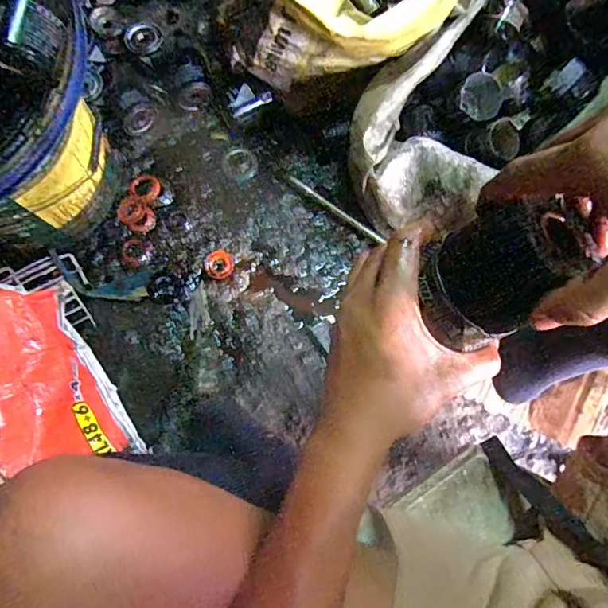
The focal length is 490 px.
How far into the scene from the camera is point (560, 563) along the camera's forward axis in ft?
1.310

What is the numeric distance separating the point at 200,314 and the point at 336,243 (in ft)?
0.857

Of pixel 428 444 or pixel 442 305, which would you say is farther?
pixel 428 444

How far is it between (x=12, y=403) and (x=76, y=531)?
0.326 meters

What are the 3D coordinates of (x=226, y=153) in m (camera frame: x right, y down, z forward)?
(-0.136, -0.263, 0.851)

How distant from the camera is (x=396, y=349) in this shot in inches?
11.34

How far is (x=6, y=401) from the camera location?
533mm

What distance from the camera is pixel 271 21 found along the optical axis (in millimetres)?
711

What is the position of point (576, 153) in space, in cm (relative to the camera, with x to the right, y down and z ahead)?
(11.8, -6.5, 21.1)

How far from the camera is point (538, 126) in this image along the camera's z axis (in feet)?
2.520

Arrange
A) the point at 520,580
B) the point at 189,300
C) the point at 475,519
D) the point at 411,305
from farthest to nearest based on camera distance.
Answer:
the point at 189,300, the point at 475,519, the point at 520,580, the point at 411,305

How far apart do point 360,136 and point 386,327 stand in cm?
50.6

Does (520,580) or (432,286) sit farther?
(520,580)

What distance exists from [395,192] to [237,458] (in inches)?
18.46

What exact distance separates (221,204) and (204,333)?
0.759 ft

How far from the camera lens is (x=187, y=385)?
0.762 m

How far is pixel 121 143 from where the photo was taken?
83.6cm

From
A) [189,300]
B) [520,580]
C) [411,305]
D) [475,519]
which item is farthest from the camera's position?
[189,300]

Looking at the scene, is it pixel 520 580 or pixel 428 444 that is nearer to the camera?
pixel 520 580

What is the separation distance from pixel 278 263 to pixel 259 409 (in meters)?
0.245

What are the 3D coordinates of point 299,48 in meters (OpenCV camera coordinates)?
(-0.007, -0.389, 0.740)

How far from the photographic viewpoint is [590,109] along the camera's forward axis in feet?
2.370

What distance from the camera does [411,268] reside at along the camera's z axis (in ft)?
0.960
